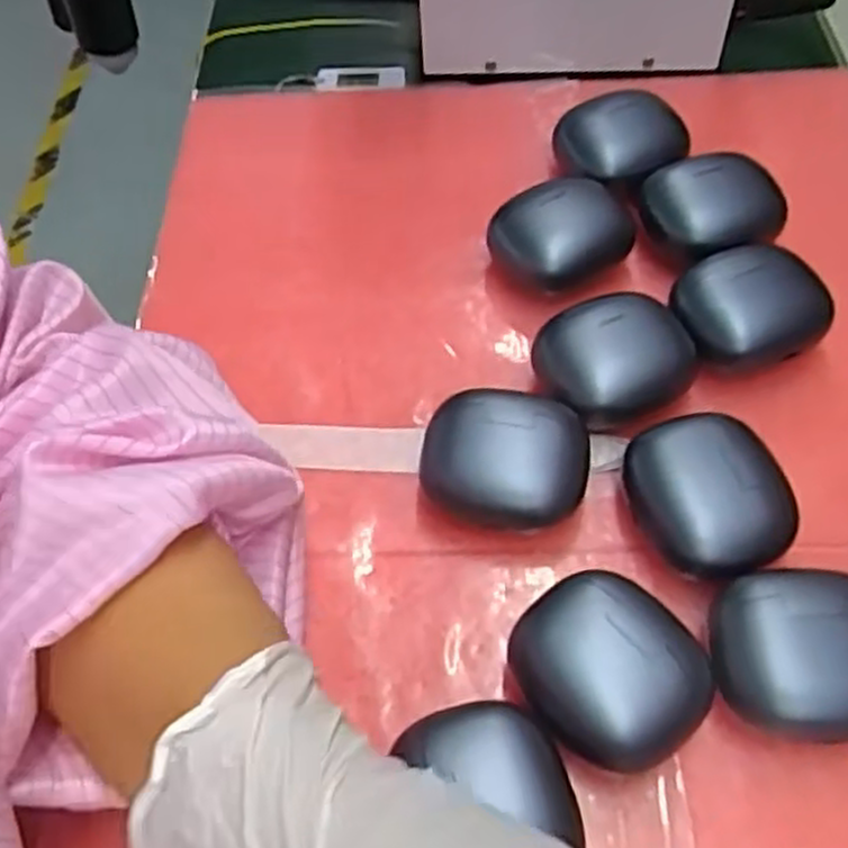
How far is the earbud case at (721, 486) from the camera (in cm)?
29.1
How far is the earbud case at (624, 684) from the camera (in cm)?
26.1
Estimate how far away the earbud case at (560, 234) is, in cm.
36.1
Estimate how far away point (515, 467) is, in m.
0.289
